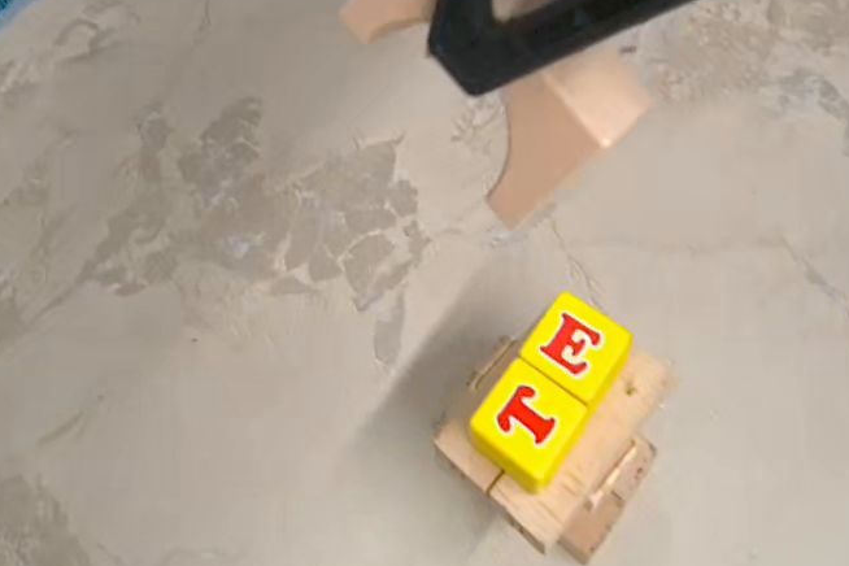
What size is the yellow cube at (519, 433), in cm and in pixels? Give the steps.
Physical size ~ 3.3 cm
Endpoints: (496, 463), (559, 385)
Size in the image = sqrt((559 - 496)**2 + (463 - 385)**2) = 100 px
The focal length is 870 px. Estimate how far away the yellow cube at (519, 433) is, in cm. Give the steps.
Depth = focal length * physical size / size in the image = 870 * 3.3 / 100 = 28.7 cm
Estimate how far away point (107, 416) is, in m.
0.405
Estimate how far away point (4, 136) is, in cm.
51.1
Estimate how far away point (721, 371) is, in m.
0.366
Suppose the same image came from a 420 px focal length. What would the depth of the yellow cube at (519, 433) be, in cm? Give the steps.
Depth = focal length * physical size / size in the image = 420 * 3.3 / 100 = 13.9 cm
